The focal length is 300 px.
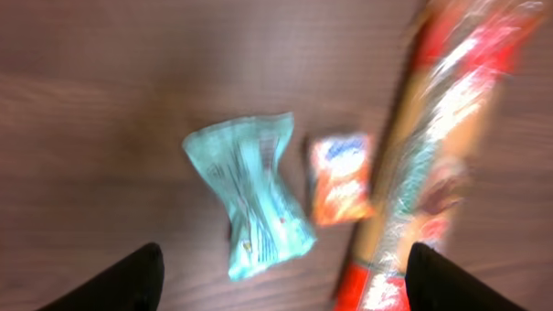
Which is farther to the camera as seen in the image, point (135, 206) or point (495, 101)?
point (495, 101)

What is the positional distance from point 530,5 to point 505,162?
148 mm

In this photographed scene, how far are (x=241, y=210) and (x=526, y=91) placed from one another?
29.6cm

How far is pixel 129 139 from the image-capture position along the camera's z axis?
9.21 inches

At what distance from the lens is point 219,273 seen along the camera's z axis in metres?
0.276

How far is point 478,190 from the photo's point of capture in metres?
0.302

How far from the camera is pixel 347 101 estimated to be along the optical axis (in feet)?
0.837

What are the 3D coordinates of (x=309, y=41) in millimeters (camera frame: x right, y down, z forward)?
(27, -92, 238)

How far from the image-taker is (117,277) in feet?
0.230

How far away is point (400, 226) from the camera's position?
0.845ft

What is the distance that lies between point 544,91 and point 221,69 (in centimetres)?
31.3

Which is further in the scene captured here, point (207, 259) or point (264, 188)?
point (207, 259)

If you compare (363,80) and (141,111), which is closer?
(141,111)

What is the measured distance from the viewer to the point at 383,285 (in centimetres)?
26.9

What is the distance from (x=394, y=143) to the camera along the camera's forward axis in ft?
0.851

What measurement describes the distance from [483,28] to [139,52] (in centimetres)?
26.2

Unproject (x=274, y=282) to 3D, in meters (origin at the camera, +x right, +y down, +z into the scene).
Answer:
(-0.002, 0.123, 0.288)

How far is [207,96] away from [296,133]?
79 millimetres

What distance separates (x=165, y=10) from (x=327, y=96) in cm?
14.1

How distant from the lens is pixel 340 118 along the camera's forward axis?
0.258 m

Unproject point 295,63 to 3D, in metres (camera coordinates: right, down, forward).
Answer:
(0.016, -0.075, 0.241)
